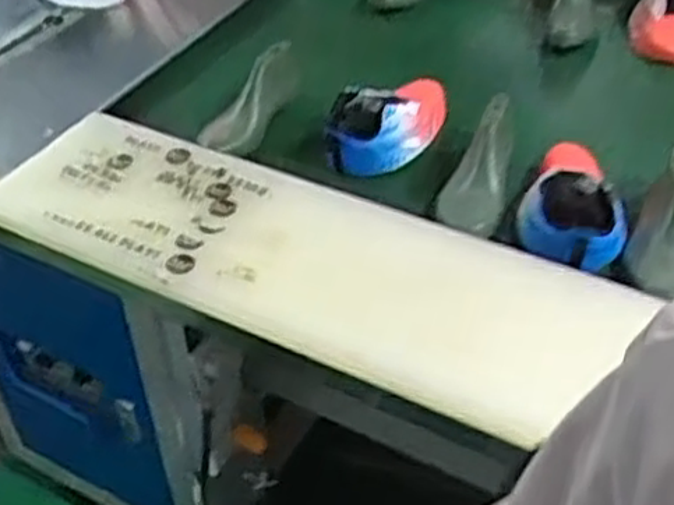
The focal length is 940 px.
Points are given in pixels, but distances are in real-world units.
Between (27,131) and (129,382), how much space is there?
449 millimetres

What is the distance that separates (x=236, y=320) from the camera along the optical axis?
105.5cm

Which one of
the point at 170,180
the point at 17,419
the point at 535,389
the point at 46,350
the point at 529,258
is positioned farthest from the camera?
the point at 17,419

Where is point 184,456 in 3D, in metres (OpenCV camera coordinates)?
(-0.223, 0.300, 1.384)

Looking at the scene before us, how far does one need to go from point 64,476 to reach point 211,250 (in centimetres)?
78.1

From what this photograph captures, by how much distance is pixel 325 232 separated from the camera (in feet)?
3.75

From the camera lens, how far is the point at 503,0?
175.7 cm

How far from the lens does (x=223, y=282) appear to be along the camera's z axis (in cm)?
108.3

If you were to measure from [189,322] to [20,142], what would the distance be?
0.58m

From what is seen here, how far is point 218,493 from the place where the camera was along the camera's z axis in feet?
4.75

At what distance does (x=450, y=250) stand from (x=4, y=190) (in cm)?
59.4

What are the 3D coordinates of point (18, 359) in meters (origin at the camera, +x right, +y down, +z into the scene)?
(-0.517, 0.173, 1.524)

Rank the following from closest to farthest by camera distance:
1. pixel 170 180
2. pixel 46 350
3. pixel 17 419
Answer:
pixel 170 180 → pixel 46 350 → pixel 17 419

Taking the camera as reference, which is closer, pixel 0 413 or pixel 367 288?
pixel 367 288

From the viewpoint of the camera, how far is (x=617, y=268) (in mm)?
1102

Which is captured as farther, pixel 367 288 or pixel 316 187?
pixel 316 187

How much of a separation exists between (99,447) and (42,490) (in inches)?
13.74

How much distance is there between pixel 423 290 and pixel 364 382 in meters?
0.13

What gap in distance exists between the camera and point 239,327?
1060mm

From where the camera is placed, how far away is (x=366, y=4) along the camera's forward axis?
5.230ft

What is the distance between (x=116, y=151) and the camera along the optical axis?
128.7cm

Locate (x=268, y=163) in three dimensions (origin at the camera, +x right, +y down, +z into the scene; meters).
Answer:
(-0.092, -0.119, 1.269)

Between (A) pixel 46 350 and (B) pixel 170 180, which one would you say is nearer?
(B) pixel 170 180
